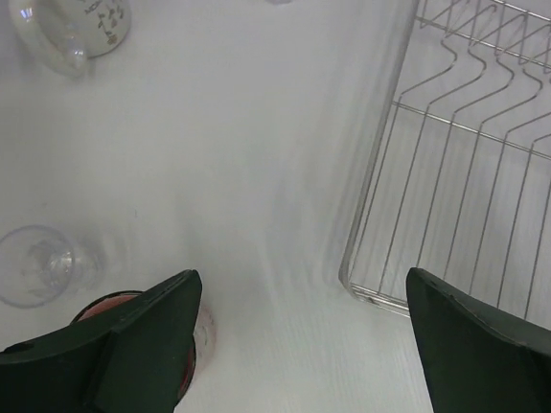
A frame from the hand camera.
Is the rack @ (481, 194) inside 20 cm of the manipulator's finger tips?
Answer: no
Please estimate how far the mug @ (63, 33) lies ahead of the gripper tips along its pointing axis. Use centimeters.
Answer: Roughly 26.6 cm.
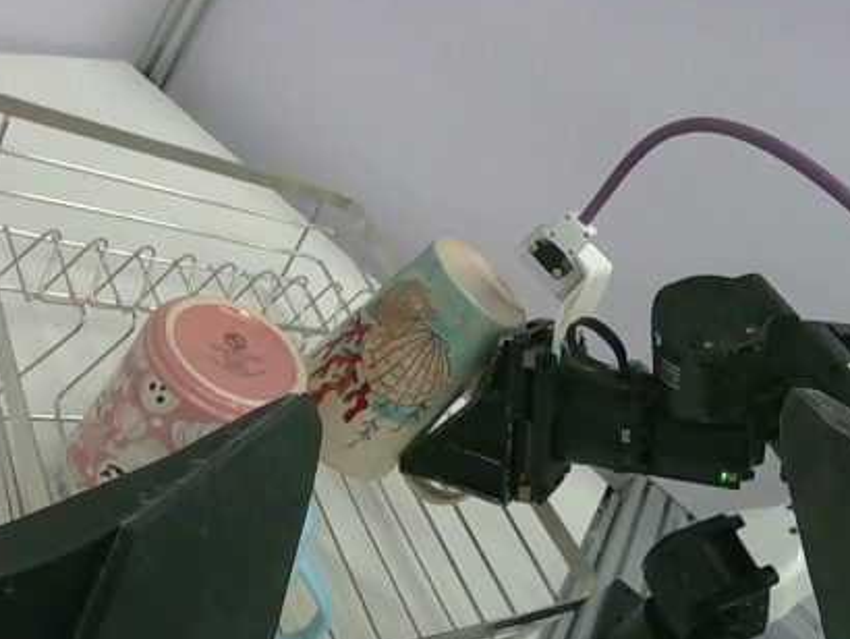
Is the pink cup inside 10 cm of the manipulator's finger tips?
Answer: no
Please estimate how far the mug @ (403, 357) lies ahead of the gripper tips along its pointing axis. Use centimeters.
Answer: Roughly 19.0 cm.
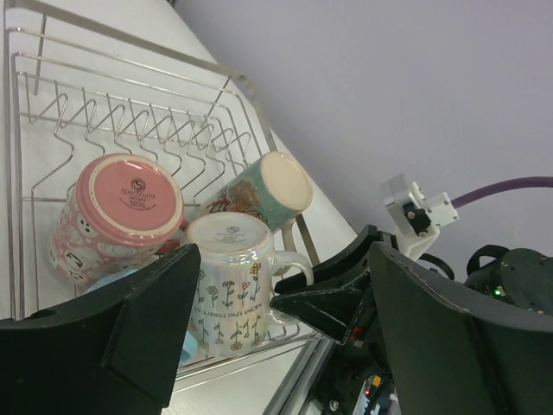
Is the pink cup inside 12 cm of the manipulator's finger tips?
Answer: no
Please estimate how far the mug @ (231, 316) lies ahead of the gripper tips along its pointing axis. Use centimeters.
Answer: Roughly 3.8 cm.
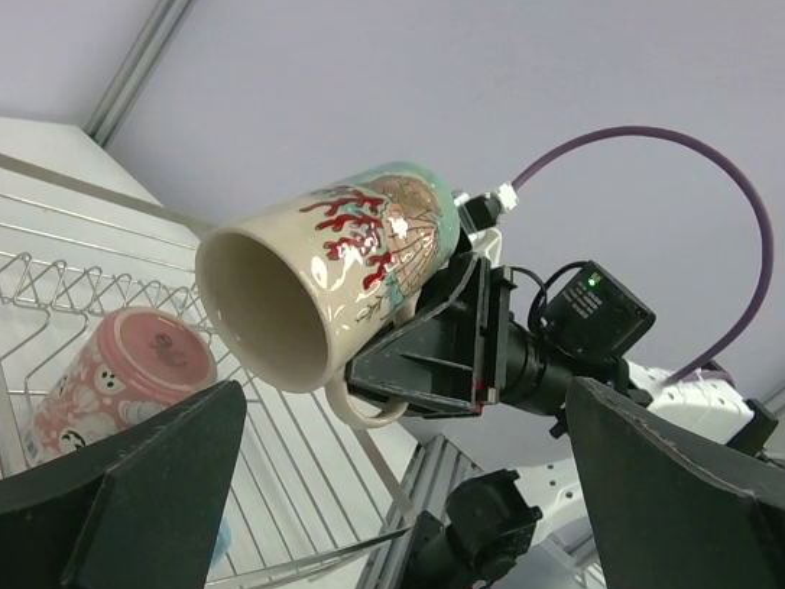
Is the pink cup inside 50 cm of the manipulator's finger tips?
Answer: yes
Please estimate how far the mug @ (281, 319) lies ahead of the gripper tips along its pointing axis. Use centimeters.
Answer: Roughly 11.1 cm.
